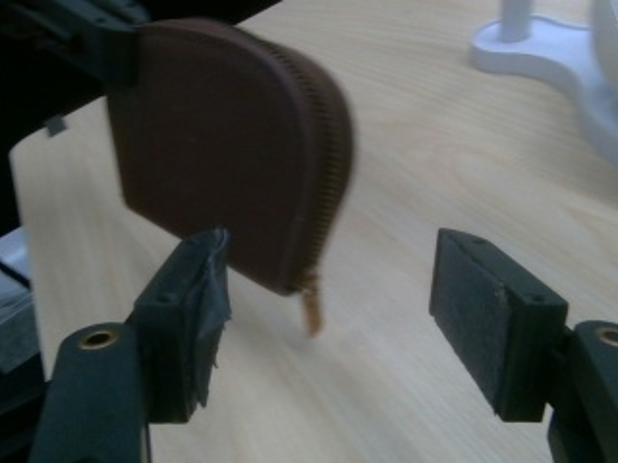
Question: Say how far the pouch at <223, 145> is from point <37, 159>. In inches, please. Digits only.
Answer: 13.9

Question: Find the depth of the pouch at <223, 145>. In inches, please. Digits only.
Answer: 6.0

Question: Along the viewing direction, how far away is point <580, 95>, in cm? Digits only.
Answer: 24.1

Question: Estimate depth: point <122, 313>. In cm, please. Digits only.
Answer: 23.7

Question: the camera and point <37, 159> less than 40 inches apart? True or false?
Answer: true

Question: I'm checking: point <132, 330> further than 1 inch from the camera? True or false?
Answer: true

